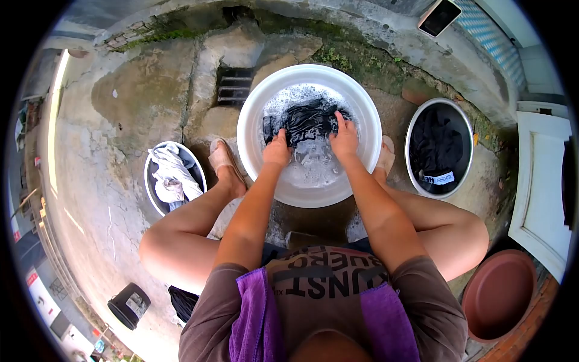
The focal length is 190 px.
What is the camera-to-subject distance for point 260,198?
39.8 cm

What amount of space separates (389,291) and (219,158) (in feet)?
2.222

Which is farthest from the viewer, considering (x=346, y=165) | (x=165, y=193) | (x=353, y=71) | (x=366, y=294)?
(x=165, y=193)

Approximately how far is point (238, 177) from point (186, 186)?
22.4cm

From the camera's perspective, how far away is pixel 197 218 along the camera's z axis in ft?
1.408

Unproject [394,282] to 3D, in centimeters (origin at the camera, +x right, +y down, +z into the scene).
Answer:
(15.0, 14.9, 22.1)

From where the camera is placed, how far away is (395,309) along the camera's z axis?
0.144 metres

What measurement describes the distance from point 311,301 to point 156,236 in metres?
0.324

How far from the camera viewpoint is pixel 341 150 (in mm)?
478

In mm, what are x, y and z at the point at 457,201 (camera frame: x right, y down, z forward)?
(809, 94, 650)

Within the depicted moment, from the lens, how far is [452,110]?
0.526 m

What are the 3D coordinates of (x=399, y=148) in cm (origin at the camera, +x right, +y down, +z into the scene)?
(40.6, -13.2, 62.6)

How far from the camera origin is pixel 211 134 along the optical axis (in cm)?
71.0

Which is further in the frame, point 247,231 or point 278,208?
point 278,208

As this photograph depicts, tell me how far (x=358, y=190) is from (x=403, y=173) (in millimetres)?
392

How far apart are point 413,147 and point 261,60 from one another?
0.677 metres

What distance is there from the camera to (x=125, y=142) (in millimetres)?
741

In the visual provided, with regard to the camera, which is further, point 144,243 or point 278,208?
point 278,208

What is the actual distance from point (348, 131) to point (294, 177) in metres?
0.217

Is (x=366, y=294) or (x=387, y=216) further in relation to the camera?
(x=387, y=216)

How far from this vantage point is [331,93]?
0.506 m

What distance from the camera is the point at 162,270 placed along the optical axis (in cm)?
27.7

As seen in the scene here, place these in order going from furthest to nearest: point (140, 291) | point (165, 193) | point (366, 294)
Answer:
point (140, 291), point (165, 193), point (366, 294)
